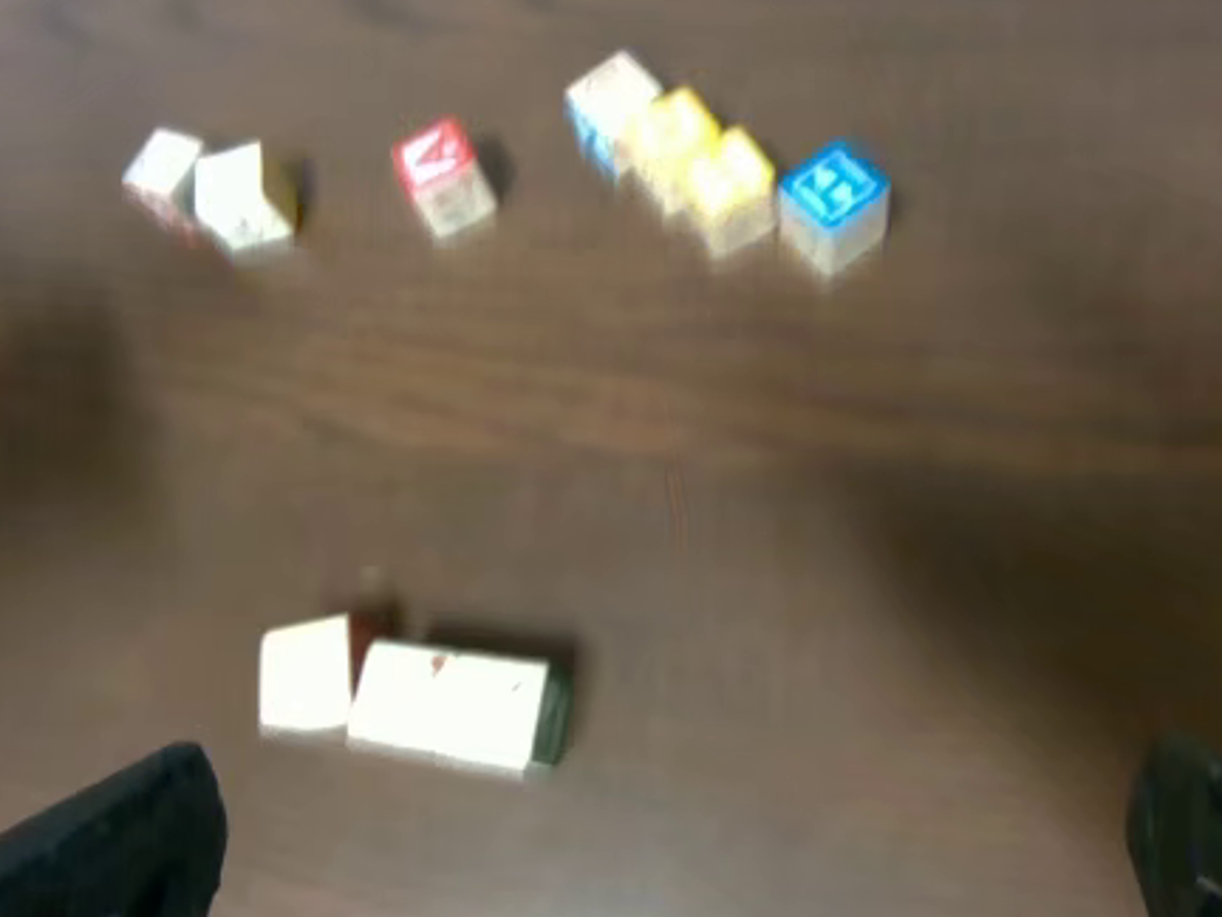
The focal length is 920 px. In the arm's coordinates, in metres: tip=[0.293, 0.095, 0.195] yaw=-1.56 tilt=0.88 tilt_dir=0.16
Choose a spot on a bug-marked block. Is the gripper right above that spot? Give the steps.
Bug-marked block: at (838, 191)
Going straight down, the gripper lands at: (785, 881)
Gap right in the image ≈ 0.035 m
Gap up in the image ≈ 0.228 m
Image right, in the arm's axes = (cos(yaw), sin(yaw)) = (cos(-1.56), sin(-1.56)) = (0.011, -1.000)
Image up, in the arm's axes = (-sin(yaw), cos(yaw)) = (1.000, 0.011)
Move = gap right · image right + gap up · image up = 0.035 · (0.011, -1.000) + 0.228 · (1.000, 0.011) = (0.228, -0.032) m
Target = tip + move = (0.293, 0.095) + (0.228, -0.032) = (0.521, 0.063) m
Length of the move = √(0.228² + (-0.032)²) = 0.230 m
Lined up (within 0.02 m)? 0.230 ≥ 0.02, so no
